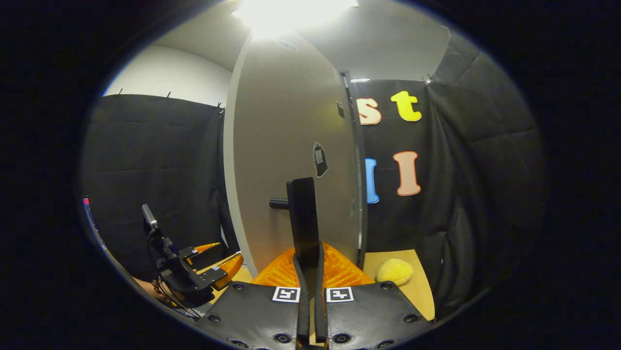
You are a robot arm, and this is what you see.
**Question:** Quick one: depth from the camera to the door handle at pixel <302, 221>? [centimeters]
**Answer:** About 11.4 centimeters.

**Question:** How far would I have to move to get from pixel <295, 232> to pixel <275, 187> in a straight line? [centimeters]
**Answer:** About 4.5 centimeters.

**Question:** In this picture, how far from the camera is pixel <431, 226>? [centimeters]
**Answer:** About 75.7 centimeters.

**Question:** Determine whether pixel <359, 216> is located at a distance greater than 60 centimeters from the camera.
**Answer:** No.

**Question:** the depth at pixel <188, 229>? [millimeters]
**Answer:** About 699 millimeters.

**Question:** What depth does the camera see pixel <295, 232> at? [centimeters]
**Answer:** About 10.8 centimeters.

